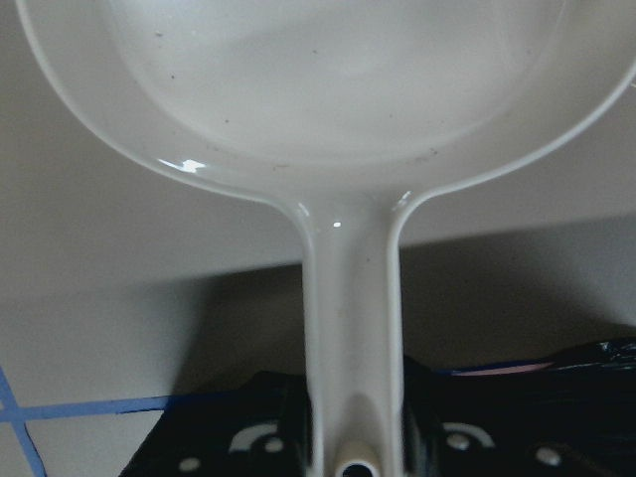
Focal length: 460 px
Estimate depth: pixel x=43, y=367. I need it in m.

Approximately 0.280 m.

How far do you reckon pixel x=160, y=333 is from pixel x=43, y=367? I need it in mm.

~80 mm

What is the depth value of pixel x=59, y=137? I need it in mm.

Pixel x=59, y=137 sits about 234 mm away.

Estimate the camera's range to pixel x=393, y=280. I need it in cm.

Around 19.4 cm.

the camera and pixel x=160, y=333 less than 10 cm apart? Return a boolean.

false

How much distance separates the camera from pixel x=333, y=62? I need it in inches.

It's roughly 7.6 in from the lens.

